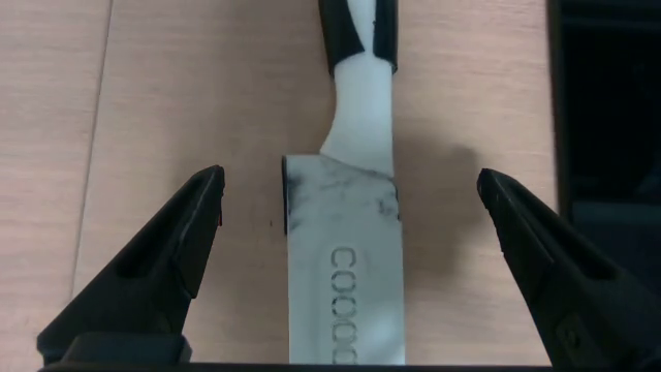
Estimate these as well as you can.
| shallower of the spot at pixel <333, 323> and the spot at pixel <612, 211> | spot at pixel <333, 323> |
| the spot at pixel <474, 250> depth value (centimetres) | 16 |
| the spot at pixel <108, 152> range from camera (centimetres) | 16 |
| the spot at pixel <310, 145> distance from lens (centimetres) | 16 |
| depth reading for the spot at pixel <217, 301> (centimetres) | 15 |
